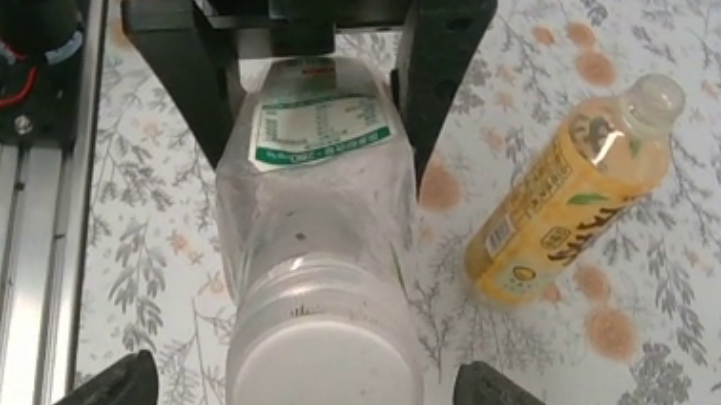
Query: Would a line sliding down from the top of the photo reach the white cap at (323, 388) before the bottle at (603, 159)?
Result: no
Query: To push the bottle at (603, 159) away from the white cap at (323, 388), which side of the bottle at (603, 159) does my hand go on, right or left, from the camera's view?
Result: left
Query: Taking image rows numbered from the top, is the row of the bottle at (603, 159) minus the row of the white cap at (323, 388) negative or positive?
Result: negative
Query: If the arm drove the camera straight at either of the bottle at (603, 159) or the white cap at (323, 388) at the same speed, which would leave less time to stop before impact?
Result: the white cap
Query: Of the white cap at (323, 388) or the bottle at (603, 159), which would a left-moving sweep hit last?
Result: the white cap
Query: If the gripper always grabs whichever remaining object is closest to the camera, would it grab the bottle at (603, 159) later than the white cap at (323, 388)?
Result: yes
